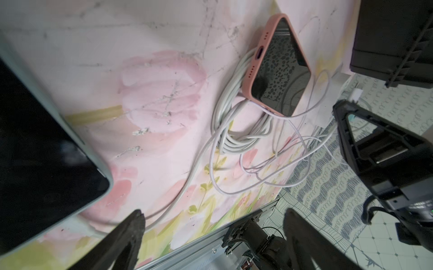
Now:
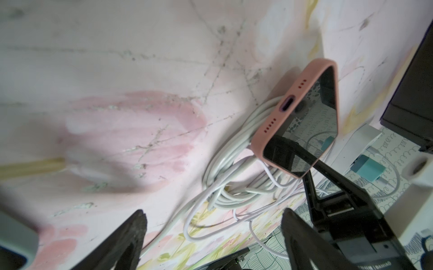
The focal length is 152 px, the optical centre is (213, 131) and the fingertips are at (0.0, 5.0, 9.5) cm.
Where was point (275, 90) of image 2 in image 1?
[251, 44]
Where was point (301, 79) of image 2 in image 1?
[265, 32]
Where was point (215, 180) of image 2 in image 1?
[220, 123]
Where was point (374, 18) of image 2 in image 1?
out of view
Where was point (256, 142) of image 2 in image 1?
[244, 85]
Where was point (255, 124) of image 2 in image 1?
[241, 73]
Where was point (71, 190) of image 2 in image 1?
[126, 134]
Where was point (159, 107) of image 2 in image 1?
[174, 62]
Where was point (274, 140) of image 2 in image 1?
[258, 85]
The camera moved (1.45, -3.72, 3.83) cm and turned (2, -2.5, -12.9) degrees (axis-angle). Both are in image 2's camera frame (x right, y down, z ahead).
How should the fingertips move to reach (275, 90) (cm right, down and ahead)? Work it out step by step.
In image 1: (251, 44)
Lens distortion: small, but non-square pixels can throw off triangulation
Estimated depth ≈ 11.7 cm
Right of the camera ≈ 4.8 cm
Down from the camera ≈ -3.0 cm
Offset = (right, down, depth) - fingertips = (4.8, -3.0, 11.7) - (0.0, 5.0, 9.5) = (4.8, -8.0, 2.2) cm
Would closing now pinch that exact spot? no
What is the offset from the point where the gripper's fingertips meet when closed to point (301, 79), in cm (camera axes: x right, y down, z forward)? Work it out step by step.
In image 1: (265, 32)
Lens distortion: small, but non-square pixels can throw off triangulation
Estimated depth ≈ 9.7 cm
Right of the camera ≈ 5.6 cm
Down from the camera ≈ -3.1 cm
Offset = (right, down, depth) - fingertips = (5.6, -3.1, 9.7) - (0.0, 5.0, 9.5) = (5.6, -8.1, 0.2) cm
Would closing now pinch that exact spot? no
